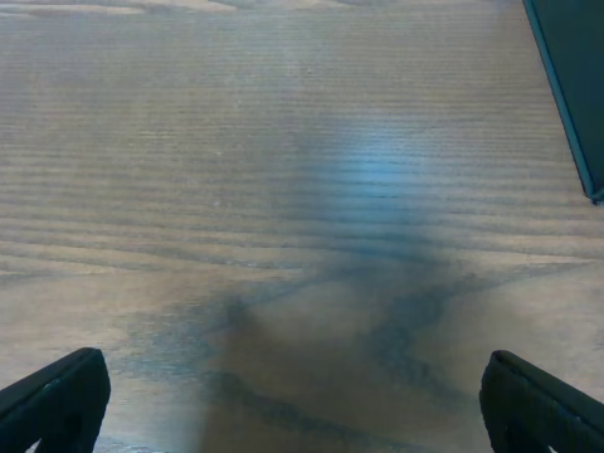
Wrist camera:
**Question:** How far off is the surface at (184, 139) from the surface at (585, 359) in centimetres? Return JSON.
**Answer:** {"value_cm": 21.4}

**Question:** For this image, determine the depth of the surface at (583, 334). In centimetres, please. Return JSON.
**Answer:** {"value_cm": 17.5}

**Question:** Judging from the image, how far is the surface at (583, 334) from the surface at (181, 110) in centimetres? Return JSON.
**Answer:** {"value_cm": 22.5}

